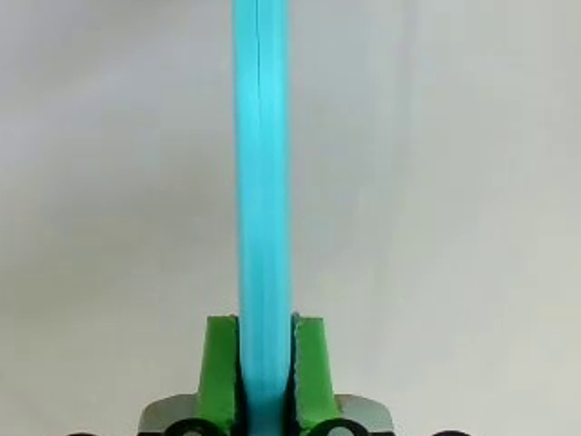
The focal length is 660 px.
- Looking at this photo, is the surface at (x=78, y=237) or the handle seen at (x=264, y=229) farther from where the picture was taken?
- The surface at (x=78, y=237)
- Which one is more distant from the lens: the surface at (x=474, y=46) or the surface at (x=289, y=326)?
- The surface at (x=474, y=46)
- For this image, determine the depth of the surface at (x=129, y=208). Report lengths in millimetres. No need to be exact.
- 354 millimeters
